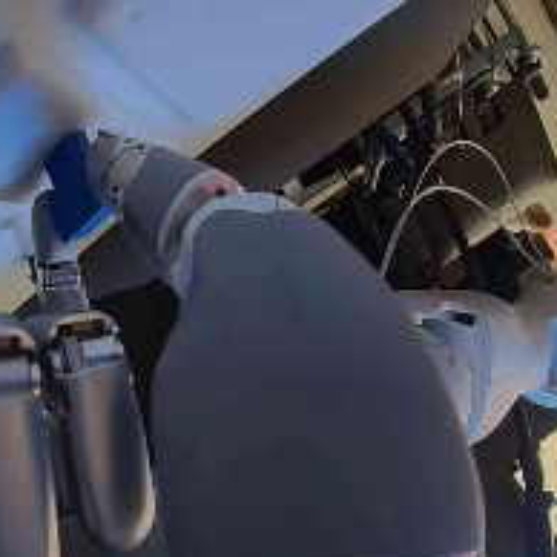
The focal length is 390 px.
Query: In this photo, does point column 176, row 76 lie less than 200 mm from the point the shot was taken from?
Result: yes
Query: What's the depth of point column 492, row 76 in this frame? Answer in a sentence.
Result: The estimated depth of point column 492, row 76 from the camera is 1235 mm.
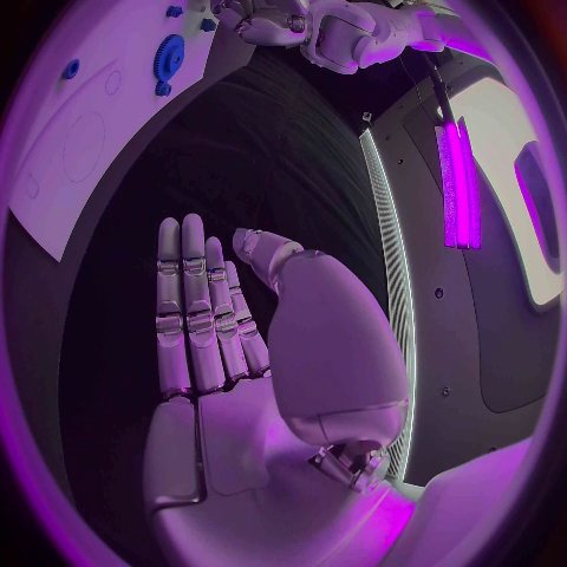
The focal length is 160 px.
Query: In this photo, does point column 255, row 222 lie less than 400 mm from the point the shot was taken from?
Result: no
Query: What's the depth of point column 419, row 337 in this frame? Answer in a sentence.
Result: The estimated depth of point column 419, row 337 from the camera is 916 mm.
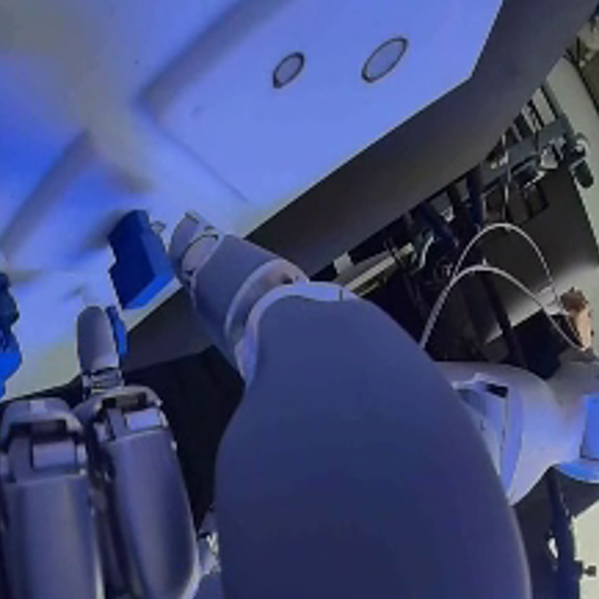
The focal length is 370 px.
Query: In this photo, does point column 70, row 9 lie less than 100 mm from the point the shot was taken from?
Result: yes
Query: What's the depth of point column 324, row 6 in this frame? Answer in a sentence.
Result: The estimated depth of point column 324, row 6 from the camera is 101 mm.
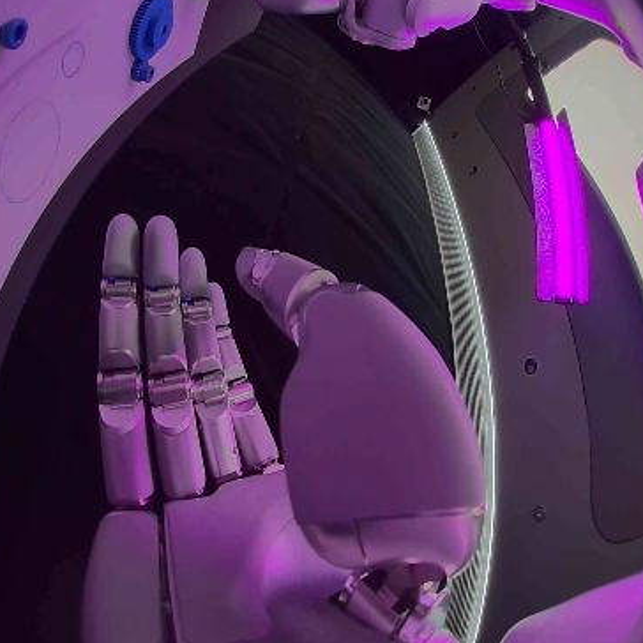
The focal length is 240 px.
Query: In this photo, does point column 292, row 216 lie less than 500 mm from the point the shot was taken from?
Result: no
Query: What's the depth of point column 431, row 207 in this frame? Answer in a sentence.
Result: The estimated depth of point column 431, row 207 from the camera is 1698 mm.
